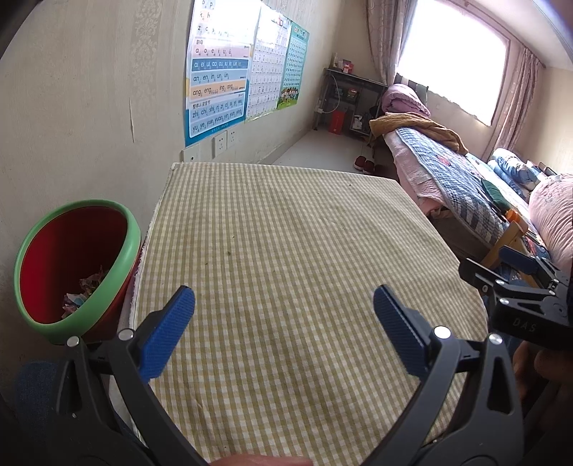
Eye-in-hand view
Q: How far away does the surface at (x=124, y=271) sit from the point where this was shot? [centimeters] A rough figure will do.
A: That's 19 cm.
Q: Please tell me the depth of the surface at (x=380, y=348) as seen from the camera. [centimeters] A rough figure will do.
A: Roughly 21 cm.
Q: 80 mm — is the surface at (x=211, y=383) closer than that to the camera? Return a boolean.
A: false
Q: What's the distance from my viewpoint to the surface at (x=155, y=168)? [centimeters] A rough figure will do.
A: Roughly 55 cm.
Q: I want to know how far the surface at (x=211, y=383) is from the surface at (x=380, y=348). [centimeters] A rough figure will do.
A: They're about 18 cm apart.
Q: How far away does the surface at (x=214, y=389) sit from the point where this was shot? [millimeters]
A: 152 mm from the camera.
